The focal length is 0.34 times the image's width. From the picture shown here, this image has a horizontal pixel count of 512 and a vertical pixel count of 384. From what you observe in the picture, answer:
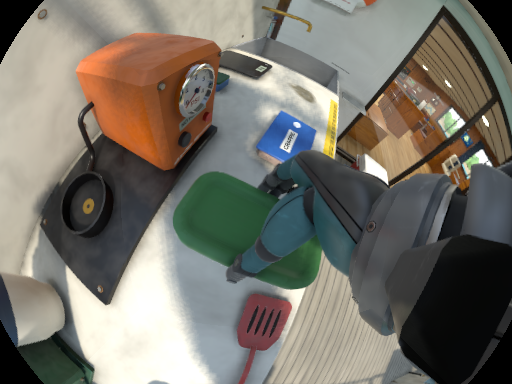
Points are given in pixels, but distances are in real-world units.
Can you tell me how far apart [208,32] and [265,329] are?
0.835 m

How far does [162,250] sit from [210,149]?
0.694 ft

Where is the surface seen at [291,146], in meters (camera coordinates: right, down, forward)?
(0.074, -0.095, 0.348)

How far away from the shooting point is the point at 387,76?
89.7cm

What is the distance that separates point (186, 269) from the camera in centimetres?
23.1

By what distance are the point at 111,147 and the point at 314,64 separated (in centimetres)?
123.7

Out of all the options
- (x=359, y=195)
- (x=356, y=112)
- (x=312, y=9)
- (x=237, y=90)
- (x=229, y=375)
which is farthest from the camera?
(x=356, y=112)

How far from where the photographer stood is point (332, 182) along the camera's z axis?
0.074 m

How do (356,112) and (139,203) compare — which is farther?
(356,112)

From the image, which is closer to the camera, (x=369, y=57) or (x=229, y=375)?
(x=229, y=375)

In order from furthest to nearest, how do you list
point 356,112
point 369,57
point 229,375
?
point 356,112 → point 369,57 → point 229,375

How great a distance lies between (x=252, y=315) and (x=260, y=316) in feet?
0.044

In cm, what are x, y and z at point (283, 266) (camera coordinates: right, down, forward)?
(2.8, 7.7, 16.6)

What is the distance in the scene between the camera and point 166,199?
268 mm

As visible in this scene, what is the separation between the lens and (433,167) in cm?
311.8

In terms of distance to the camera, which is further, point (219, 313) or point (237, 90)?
point (237, 90)

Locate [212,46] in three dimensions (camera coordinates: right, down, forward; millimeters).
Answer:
(-60, -202, 174)

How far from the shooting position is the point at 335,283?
3.854 feet

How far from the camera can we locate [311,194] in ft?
0.286

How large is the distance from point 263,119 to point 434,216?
432mm

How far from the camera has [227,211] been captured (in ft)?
0.599

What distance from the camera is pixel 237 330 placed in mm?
204

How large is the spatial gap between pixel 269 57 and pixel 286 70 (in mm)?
586
